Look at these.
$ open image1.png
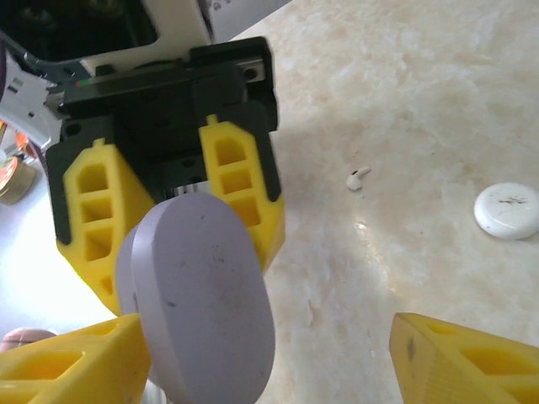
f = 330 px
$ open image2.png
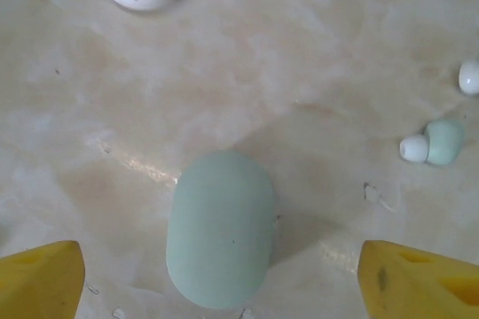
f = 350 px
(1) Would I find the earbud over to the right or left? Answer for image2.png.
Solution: right
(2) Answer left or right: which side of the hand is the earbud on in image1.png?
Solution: right
